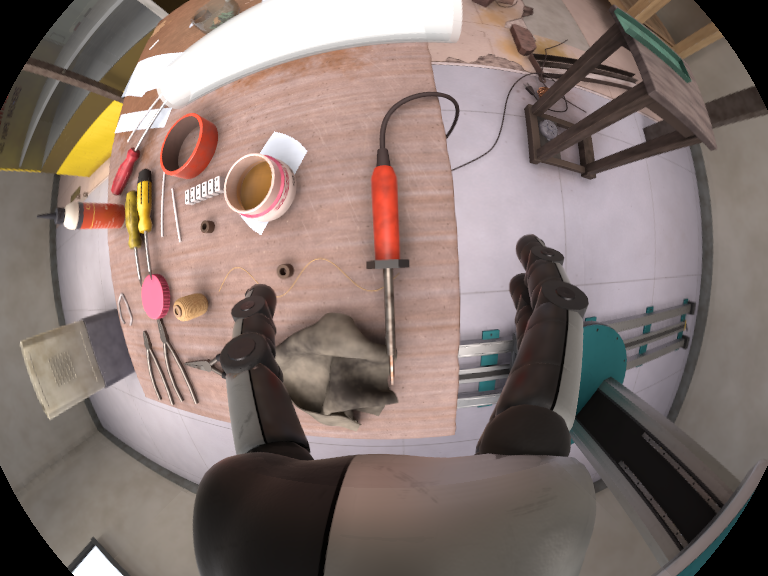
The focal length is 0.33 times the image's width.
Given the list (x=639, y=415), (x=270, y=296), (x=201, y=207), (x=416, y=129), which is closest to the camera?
(x=270, y=296)

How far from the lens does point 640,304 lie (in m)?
0.71

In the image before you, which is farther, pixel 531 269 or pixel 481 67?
pixel 481 67

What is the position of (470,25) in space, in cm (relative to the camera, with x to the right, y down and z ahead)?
(34.4, -104.4, 58.2)

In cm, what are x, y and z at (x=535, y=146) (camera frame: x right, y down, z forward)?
(48.5, -45.3, 62.8)

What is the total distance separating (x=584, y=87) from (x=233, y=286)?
134.9 centimetres

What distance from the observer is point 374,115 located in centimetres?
21.8

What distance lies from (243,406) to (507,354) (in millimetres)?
878

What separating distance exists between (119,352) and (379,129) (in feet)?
5.51

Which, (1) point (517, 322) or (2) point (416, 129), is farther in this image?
(2) point (416, 129)

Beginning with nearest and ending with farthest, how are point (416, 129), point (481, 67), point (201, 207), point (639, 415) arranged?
point (416, 129) < point (201, 207) < point (639, 415) < point (481, 67)

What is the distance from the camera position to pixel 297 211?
0.24 metres

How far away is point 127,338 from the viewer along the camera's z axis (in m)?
0.29

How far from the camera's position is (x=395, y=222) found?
0.21m

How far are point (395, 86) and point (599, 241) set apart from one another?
922mm

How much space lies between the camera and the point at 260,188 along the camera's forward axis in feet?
0.74

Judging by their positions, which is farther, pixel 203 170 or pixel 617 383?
pixel 617 383

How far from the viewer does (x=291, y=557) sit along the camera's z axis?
0.02 metres

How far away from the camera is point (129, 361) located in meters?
0.90

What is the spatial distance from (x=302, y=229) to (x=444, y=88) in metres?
0.79

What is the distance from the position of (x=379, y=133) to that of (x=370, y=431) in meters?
0.33

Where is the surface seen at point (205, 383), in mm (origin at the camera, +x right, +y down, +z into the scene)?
(-256, 137, 285)

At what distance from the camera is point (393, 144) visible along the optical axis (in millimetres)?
223
